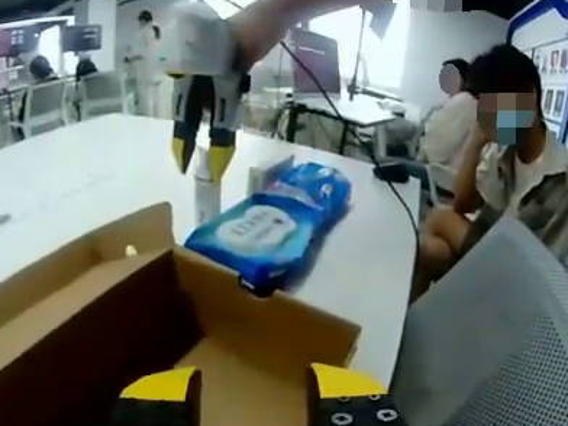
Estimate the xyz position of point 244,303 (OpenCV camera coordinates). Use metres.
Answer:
(-0.028, 0.065, 0.213)

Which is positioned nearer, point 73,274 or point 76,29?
point 73,274

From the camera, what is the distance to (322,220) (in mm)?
426

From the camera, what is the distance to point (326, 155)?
0.801 m

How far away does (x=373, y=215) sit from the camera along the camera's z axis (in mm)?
523

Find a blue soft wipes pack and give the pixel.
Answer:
[270,225]

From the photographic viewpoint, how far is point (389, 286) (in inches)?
14.14

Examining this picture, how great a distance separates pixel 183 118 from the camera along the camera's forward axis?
1.102 feet

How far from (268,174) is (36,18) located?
7.284 m

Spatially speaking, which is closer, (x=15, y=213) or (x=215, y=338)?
(x=215, y=338)

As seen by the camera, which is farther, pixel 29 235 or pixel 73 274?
pixel 29 235

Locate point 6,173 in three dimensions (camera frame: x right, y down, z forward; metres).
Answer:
(-0.683, -0.116, 0.522)

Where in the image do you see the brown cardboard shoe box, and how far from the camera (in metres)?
(55, 352), 0.136 metres

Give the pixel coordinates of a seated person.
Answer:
(519, 164)

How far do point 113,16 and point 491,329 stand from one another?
6861mm

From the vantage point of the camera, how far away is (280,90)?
2.444 metres

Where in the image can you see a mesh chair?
[519, 381]

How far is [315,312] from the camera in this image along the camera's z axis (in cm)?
18.8

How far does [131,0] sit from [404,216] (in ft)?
22.155

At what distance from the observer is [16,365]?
108 mm

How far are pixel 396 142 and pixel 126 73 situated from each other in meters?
2.953
